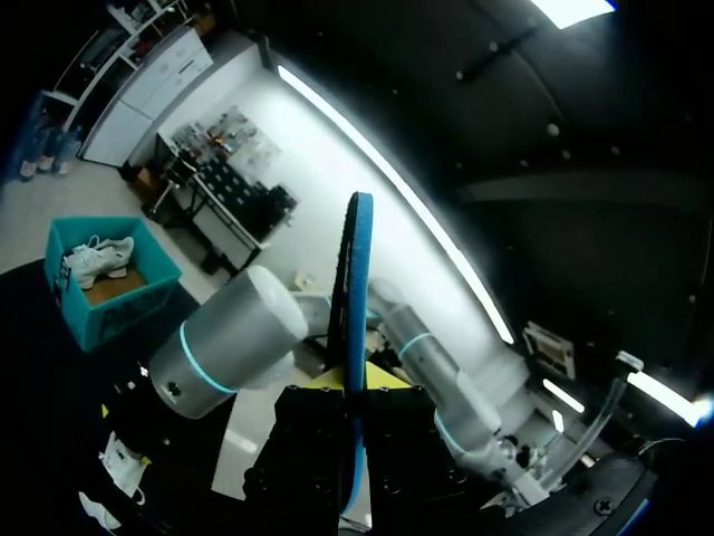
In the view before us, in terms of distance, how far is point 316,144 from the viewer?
9.312 ft

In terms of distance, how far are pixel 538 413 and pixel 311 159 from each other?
8.198 metres

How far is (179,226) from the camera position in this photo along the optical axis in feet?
8.083

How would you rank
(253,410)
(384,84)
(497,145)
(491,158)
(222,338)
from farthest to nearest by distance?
1. (384,84)
2. (491,158)
3. (497,145)
4. (253,410)
5. (222,338)

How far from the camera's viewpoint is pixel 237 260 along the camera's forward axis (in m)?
2.936

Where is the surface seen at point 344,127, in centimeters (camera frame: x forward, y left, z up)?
(256.0, 17.2, 183.9)

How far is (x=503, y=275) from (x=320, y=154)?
11.037 feet

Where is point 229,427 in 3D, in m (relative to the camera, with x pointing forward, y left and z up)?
(1.151, 0.854, -1.016)

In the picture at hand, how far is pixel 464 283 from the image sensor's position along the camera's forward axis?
3703mm

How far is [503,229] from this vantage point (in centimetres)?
299.6

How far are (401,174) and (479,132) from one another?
110.3 centimetres

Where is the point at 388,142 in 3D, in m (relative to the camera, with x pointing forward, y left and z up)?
(2.736, -0.406, 1.727)

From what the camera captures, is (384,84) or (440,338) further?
(440,338)

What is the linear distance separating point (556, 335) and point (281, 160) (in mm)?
4480

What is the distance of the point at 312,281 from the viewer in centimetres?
310.6

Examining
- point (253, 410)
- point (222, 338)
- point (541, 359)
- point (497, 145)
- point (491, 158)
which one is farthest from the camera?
point (541, 359)

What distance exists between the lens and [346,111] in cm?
235.7

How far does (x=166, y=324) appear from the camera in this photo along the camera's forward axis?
0.562 meters

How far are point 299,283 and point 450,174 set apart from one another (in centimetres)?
248.4

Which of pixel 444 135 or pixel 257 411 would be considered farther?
pixel 444 135

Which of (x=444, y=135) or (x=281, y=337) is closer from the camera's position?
(x=281, y=337)

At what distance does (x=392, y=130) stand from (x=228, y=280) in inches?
116.49

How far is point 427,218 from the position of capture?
301.5 cm
